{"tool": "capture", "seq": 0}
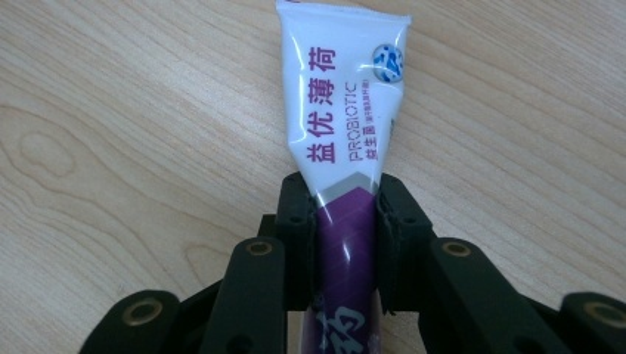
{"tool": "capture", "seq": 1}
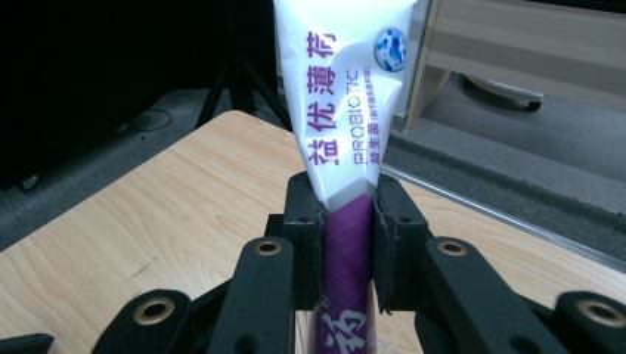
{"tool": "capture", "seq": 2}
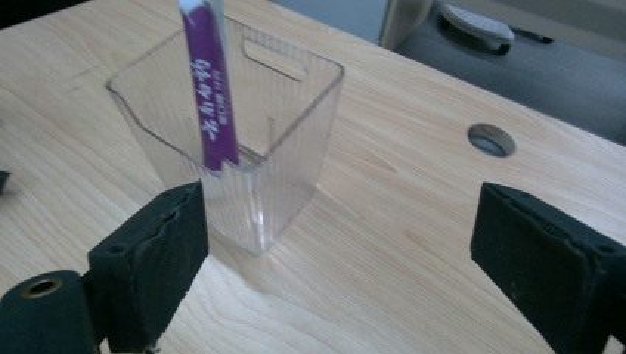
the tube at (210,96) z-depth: 8.2 inches
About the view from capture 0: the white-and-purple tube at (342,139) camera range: 3.3 inches
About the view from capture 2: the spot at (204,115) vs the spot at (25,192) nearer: the spot at (204,115)
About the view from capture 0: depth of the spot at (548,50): 4.9 inches
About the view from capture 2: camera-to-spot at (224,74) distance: 8.3 inches
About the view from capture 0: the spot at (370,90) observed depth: 3.3 inches
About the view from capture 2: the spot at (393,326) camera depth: 8.3 inches
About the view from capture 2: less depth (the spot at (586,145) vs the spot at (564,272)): the spot at (564,272)
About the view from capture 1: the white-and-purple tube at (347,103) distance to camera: 3.3 inches
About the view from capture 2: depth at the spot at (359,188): 11.0 inches
